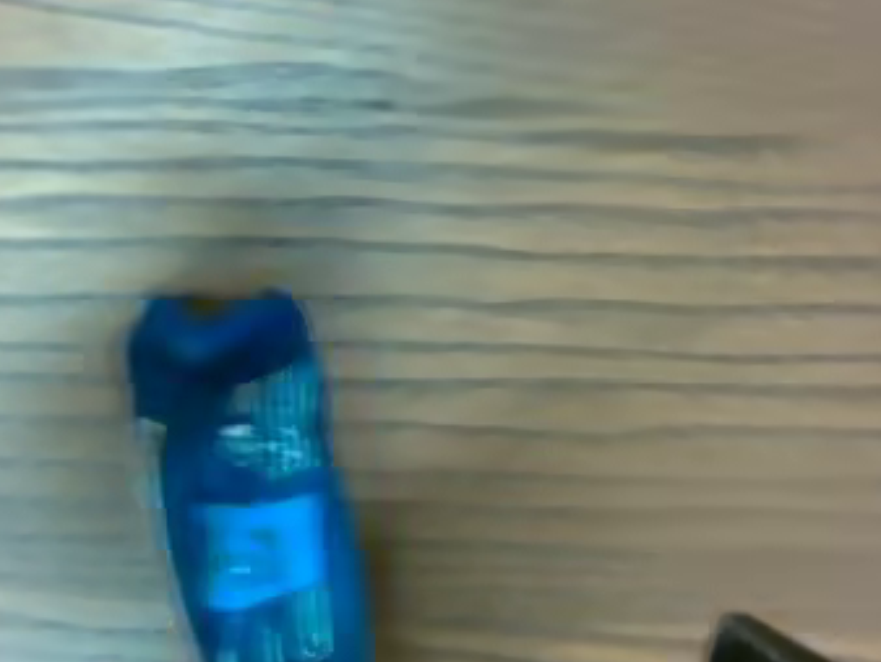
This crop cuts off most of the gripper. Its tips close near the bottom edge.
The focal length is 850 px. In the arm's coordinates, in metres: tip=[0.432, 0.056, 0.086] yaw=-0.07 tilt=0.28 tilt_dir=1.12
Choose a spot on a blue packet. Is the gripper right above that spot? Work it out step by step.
Blue packet: at (248, 504)
Spot straight below the gripper: (291, 487)
Error right in the picture ≈ -0.008 m
Error up in the picture ≈ -0.003 m
Picture right, in the arm's axes = (cos(yaw), sin(yaw)) = (cos(-0.07), sin(-0.07)) = (0.998, -0.070)
Picture up, in the arm's axes = (-sin(yaw), cos(yaw)) = (0.070, 0.998)
Move = error right × picture right + error up × picture up = -0.008 × (0.998, -0.070) + (-0.003) × (0.070, 0.998) = (-0.008, -0.002) m
Target = tip + move = (0.432, 0.056) + (-0.008, -0.002) = (0.424, 0.054) m
Distance to move = √((-0.008)² + (-0.002)²) = 0.008 m
Lined up (within 0.02 m)? 0.008 < 0.02, so yes
